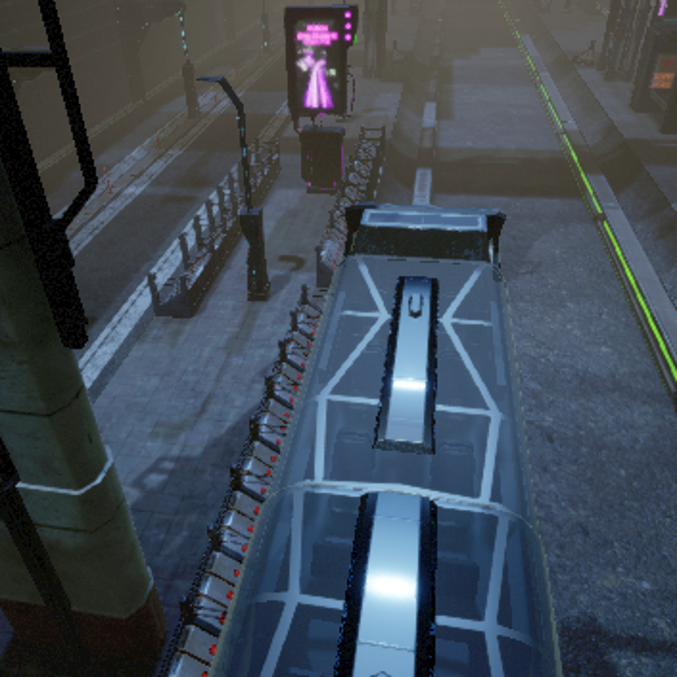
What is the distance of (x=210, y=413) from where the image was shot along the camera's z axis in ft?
42.6

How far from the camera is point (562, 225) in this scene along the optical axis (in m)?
22.8

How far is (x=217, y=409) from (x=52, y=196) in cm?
1451

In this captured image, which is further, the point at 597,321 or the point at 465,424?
the point at 597,321

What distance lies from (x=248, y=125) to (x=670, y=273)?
19.7 meters

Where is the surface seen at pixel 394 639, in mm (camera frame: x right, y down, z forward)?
(333, 1853, 3764)

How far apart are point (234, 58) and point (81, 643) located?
4163cm

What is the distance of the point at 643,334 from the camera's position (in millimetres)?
17146

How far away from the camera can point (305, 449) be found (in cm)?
760

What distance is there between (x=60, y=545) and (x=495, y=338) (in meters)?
6.08

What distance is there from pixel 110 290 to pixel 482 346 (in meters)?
11.4

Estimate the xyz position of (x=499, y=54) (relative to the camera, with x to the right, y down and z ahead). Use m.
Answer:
(11.90, -21.13, 46.80)

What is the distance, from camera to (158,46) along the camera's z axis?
121ft

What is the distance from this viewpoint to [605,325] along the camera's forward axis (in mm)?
17577

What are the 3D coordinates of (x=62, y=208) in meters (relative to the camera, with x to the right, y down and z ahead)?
(-10.09, -4.73, 21.93)

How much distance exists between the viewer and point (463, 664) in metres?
5.53

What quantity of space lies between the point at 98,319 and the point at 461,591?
12.7 meters

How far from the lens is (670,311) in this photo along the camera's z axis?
16791 millimetres

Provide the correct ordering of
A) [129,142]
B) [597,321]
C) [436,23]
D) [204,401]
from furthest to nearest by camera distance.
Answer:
[436,23], [129,142], [597,321], [204,401]

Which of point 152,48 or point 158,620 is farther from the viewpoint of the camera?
point 152,48

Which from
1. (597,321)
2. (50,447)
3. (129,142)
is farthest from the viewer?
(129,142)

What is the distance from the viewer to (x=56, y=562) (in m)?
7.43

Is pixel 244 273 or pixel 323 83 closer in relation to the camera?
pixel 244 273
